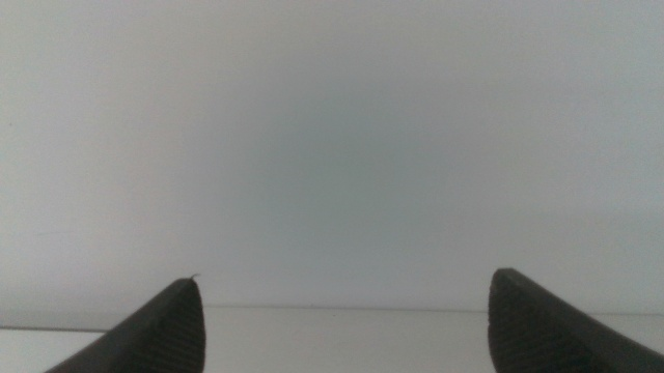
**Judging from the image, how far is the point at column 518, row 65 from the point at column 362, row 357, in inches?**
16.4 inches

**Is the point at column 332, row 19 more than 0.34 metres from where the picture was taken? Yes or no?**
yes

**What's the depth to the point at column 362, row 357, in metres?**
0.622 metres

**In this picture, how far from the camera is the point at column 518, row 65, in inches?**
21.9 inches

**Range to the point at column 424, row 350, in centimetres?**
63.5 centimetres

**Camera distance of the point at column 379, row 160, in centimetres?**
60.7 centimetres

